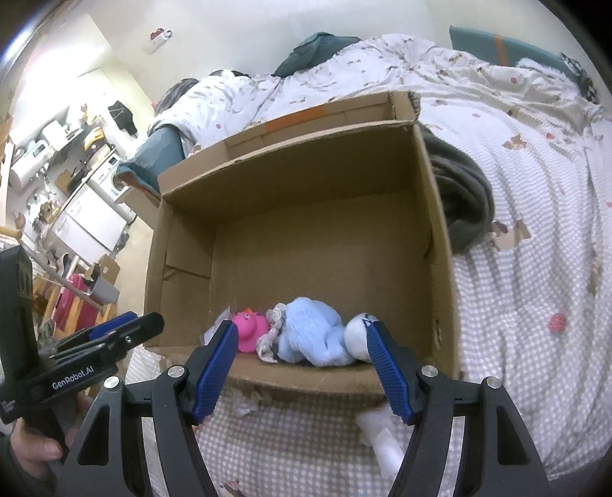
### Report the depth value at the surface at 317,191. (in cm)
Approx. 24.6 cm.

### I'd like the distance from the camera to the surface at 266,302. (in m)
Approx. 0.268 m.

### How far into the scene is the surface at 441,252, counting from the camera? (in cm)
Approx. 13.1 cm.

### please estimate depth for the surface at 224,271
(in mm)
Approx. 307 mm.

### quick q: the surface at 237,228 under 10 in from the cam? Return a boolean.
False

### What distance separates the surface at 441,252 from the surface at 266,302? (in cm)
Approx. 19.6 cm.

